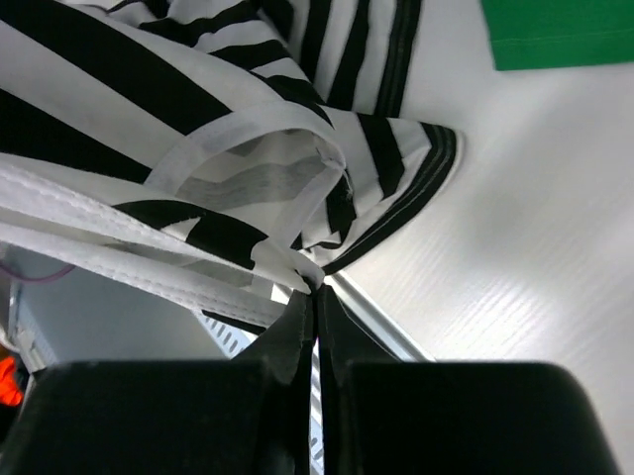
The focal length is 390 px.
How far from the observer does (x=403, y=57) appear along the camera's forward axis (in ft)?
0.880

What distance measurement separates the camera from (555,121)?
0.225 meters

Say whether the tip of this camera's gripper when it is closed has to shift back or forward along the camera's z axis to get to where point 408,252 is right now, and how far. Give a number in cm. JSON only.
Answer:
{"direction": "forward", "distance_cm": 13.5}

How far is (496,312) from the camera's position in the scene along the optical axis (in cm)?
25.5

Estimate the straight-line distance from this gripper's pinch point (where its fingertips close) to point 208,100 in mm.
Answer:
88

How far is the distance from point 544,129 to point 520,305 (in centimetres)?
10.9

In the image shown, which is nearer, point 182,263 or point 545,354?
point 182,263

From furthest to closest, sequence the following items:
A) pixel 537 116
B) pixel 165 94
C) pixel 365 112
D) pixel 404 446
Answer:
pixel 365 112, pixel 537 116, pixel 165 94, pixel 404 446

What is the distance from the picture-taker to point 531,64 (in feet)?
0.729

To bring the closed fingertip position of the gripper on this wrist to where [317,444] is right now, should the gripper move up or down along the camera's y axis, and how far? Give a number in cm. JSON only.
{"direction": "down", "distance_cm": 2.9}

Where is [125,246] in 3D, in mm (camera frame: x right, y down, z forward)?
(-62, 2, 122)

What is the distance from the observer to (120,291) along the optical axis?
20.17 inches

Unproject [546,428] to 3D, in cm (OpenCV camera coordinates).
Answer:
(1.8, 1.5, 3.1)

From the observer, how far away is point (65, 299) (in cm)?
60.5

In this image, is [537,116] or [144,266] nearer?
[144,266]

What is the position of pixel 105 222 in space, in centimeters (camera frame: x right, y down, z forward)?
(-6.2, -0.6, 11.1)

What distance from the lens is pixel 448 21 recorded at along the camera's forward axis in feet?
0.825

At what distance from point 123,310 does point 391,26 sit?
0.463 metres

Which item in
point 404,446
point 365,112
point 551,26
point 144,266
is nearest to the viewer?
point 404,446

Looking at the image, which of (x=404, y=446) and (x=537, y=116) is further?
(x=537, y=116)

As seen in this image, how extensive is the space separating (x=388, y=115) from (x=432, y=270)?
116 millimetres

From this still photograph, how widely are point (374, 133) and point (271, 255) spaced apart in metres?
0.163

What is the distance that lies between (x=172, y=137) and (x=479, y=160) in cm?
18.9

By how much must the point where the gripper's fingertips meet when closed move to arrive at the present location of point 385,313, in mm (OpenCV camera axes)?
(52, 36, 151)

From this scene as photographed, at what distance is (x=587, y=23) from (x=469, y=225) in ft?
0.410

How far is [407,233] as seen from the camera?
283mm

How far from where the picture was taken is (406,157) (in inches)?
10.12
